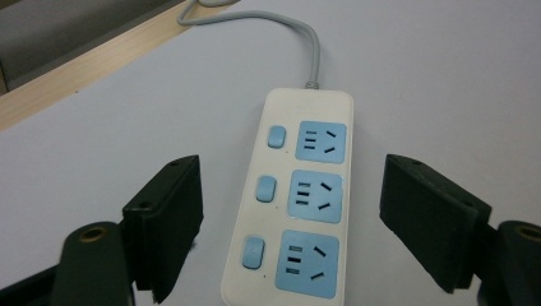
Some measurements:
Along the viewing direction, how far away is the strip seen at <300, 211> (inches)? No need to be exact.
7 inches
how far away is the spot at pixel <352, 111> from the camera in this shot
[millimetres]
214 millimetres
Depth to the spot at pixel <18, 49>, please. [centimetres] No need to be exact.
151 centimetres
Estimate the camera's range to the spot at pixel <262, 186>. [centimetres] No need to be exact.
19 centimetres
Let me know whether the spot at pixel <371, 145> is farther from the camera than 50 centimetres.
no
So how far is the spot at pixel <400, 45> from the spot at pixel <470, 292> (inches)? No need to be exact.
9 inches
